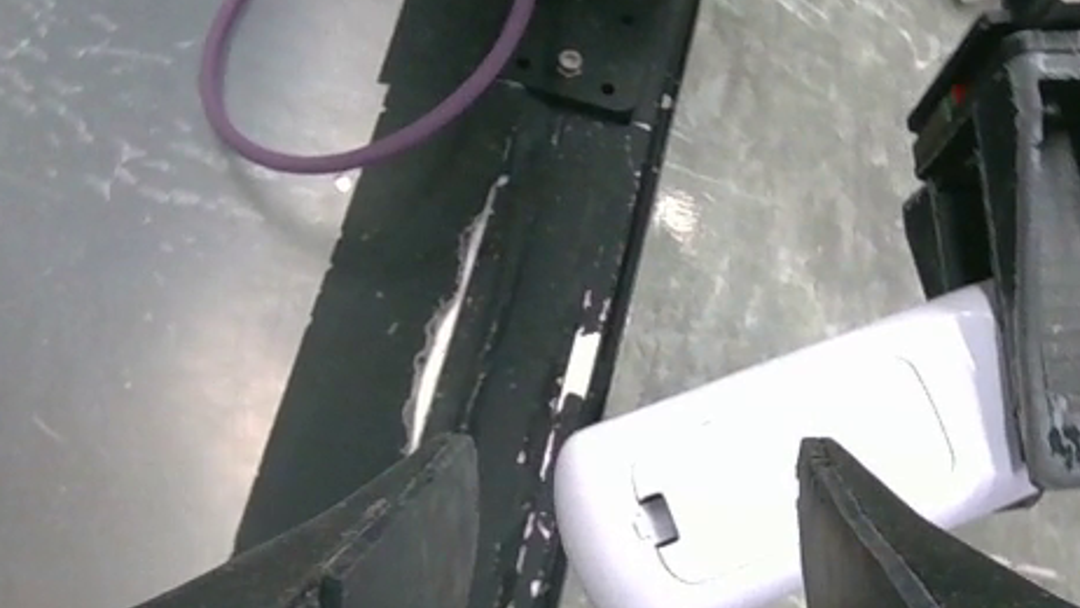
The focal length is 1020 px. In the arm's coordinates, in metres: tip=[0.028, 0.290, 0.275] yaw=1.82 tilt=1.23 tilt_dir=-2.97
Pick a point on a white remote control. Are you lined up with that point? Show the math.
White remote control: pixel (676, 475)
Where the gripper would land if lowered straight down: (588, 512)
Offset right in the picture ≈ 0.016 m
Offset up in the picture ≈ 0.006 m
Picture right, in the arm's axes = (cos(yaw), sin(yaw)) = (cos(1.82), sin(1.82)) = (-0.247, 0.969)
Picture up, in the arm's axes = (-sin(yaw), cos(yaw)) = (-0.969, -0.247)
Move = offset right × picture right + offset up × picture up = 0.016 × (-0.247, 0.969) + 0.006 × (-0.969, -0.247) = (-0.010, 0.014) m
New position = tip + move = (0.028, 0.290) + (-0.010, 0.014) = (0.018, 0.304) m
Length of the move = √((-0.010)² + 0.014²) = 0.017 m
Lined up (within 0.02 m)? 0.017 < 0.02, so yes
